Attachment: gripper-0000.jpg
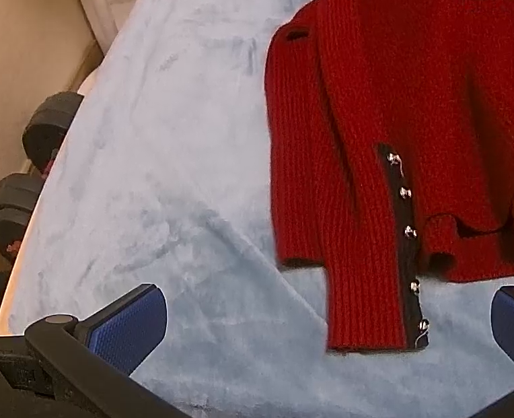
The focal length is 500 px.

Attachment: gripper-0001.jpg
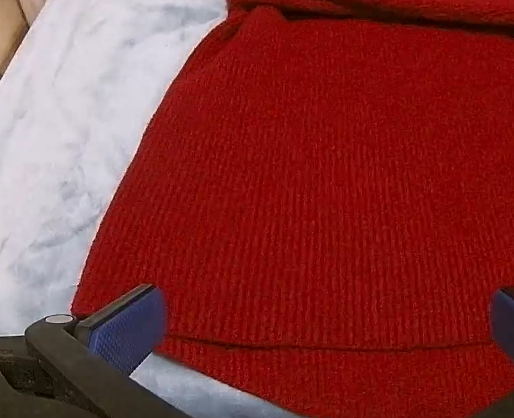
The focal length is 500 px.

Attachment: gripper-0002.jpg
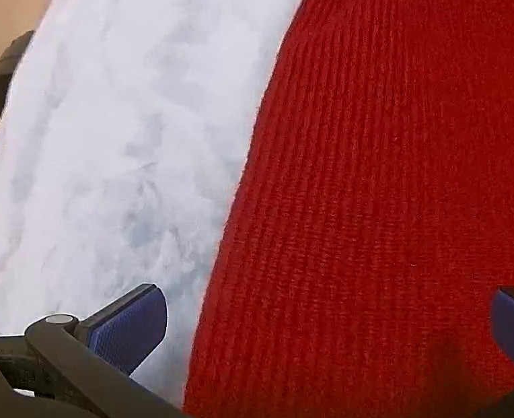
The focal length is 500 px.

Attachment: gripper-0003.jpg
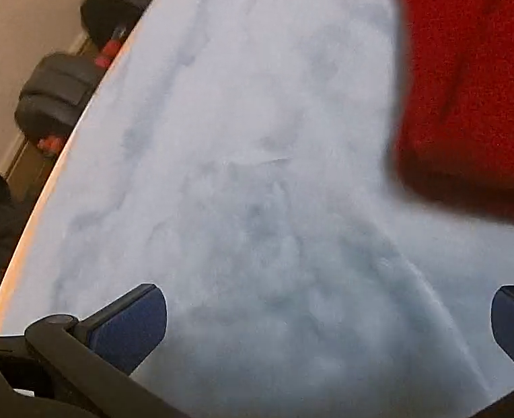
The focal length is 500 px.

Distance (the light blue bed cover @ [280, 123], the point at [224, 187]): 48 millimeters.
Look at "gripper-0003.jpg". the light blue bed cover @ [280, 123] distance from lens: 275 millimeters.
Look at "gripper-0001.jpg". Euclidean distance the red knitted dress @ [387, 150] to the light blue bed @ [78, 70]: 314 millimeters.
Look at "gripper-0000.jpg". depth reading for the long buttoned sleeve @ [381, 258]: 350 millimeters.
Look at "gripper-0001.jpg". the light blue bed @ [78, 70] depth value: 474 millimeters.
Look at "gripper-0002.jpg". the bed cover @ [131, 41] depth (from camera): 319 millimeters.
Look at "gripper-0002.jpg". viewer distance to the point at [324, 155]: 232 millimeters.
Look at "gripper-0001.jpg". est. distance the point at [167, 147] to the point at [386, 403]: 244 millimeters.
